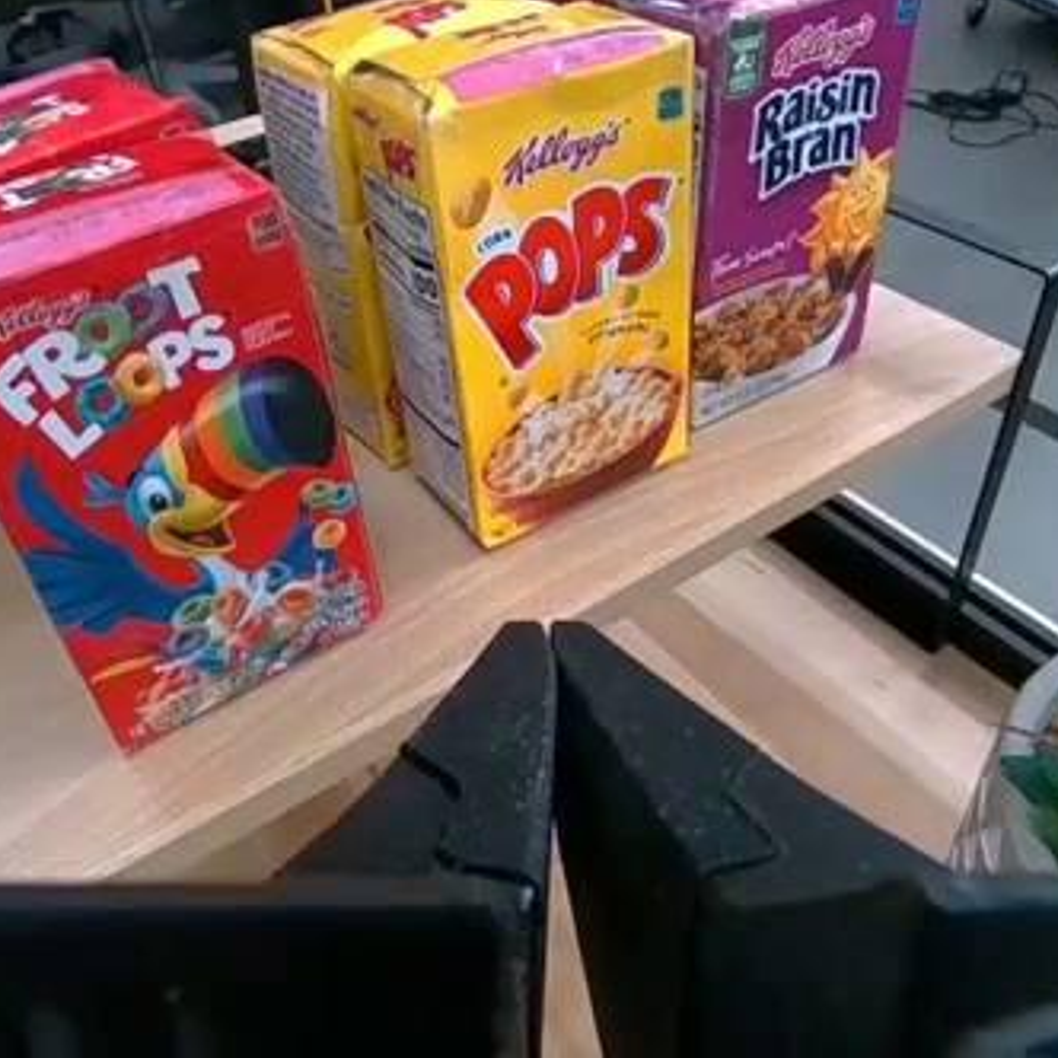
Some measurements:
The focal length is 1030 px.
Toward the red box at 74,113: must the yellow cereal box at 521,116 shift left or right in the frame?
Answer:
left
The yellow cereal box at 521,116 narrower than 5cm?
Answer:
no
